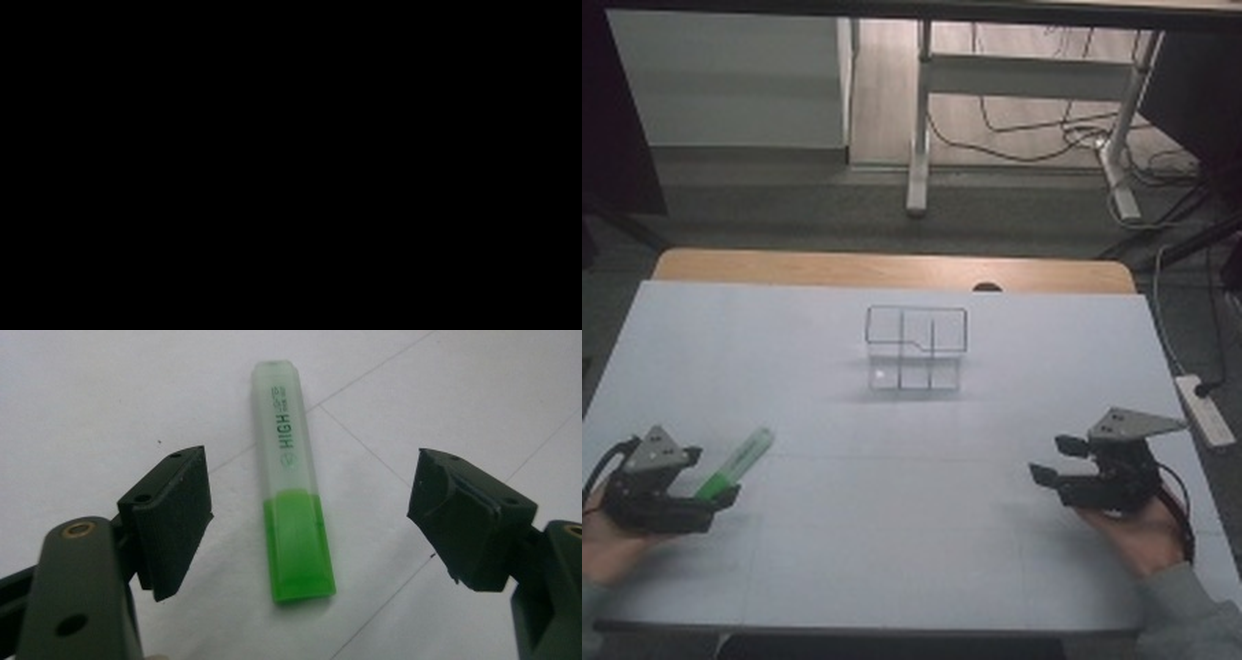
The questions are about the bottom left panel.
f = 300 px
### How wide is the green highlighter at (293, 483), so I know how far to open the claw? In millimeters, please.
Best guess: 24 mm.

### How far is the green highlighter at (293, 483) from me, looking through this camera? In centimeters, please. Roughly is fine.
Around 13 cm.

